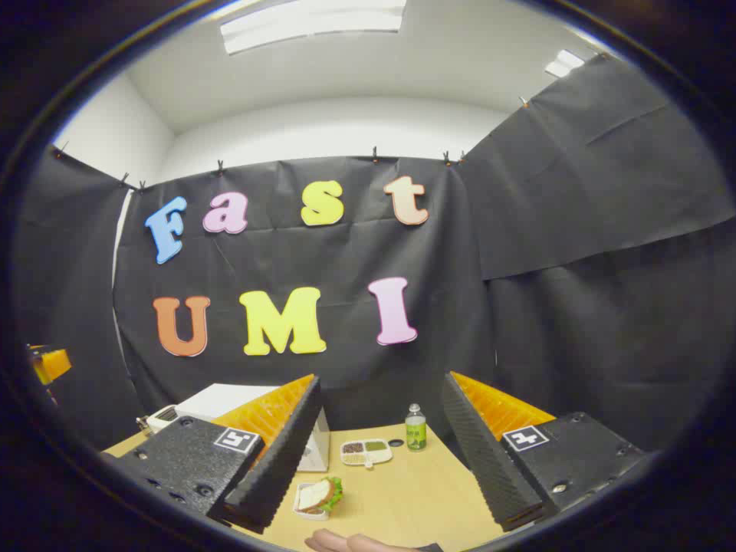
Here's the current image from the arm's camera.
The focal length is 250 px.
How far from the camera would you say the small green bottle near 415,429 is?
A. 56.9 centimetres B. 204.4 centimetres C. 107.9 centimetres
A
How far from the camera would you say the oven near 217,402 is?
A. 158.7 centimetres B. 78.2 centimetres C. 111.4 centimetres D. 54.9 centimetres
D
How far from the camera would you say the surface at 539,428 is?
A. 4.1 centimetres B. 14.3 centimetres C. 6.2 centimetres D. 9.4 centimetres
C
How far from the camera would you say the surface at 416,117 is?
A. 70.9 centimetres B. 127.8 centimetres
B
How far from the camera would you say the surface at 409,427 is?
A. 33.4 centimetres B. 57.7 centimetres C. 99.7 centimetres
B
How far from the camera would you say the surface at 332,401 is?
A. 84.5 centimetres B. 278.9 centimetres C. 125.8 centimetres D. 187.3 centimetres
A
